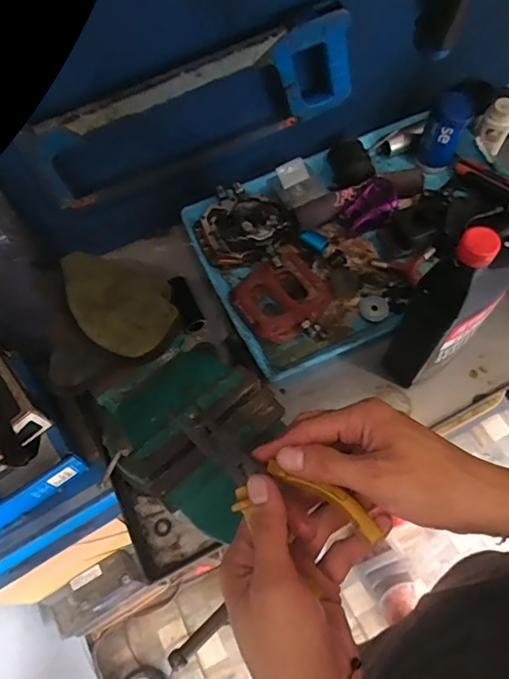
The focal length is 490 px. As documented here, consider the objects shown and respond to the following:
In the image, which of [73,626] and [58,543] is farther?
[73,626]

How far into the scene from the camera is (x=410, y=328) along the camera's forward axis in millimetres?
663

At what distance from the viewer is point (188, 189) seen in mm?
674

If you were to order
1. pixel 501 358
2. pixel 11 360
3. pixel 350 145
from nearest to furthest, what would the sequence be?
pixel 501 358, pixel 350 145, pixel 11 360

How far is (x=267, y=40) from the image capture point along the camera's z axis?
50.2cm

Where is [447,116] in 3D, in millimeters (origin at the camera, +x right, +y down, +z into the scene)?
(263, -303, 662)

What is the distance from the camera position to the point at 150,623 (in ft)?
4.23

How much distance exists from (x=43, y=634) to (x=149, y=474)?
0.92 meters

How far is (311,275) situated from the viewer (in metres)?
0.65

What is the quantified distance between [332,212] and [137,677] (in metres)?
1.25

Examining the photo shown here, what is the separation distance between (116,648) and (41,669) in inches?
14.50

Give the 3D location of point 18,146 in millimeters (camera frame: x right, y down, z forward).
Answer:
(-232, -189, 475)

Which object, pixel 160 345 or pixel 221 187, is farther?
pixel 221 187

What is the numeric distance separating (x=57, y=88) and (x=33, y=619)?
3.363 ft

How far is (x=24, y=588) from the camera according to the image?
3.101 feet

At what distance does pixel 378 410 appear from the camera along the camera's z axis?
1.060ft

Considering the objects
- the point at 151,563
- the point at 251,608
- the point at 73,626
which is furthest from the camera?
the point at 73,626

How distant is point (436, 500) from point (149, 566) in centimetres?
36.0

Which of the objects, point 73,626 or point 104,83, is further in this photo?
point 73,626

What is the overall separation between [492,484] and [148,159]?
1.700 ft

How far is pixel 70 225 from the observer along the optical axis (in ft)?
2.02

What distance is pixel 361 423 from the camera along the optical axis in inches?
12.72

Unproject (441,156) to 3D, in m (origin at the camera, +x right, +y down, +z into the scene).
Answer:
(0.279, -0.273, 0.728)
